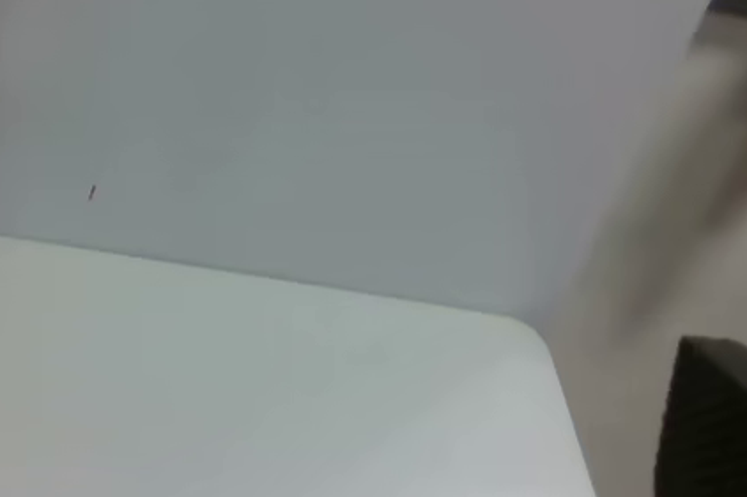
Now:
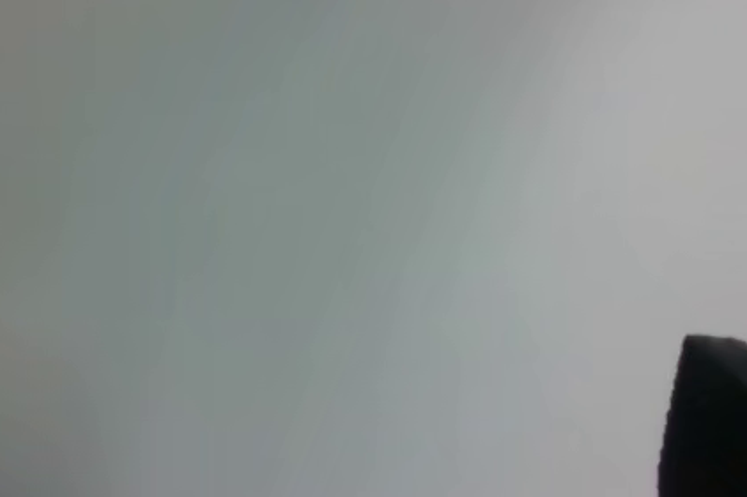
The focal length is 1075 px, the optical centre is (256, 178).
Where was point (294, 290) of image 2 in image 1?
out of view
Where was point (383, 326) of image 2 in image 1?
out of view
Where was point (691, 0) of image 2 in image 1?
out of view
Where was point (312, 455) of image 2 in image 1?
out of view
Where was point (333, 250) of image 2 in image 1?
out of view
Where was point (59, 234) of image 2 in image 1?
out of view
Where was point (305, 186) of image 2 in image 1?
out of view
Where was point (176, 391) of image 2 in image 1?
out of view
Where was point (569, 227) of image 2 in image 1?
out of view
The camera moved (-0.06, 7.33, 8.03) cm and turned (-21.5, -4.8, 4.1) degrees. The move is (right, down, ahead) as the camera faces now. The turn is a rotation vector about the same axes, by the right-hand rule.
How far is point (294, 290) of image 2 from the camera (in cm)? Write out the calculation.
In image 1: out of view, so can't triangulate
Estimated depth ≈ 35.2 cm
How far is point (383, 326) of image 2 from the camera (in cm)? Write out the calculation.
In image 1: out of view, so can't triangulate
Estimated depth ≈ 35.1 cm
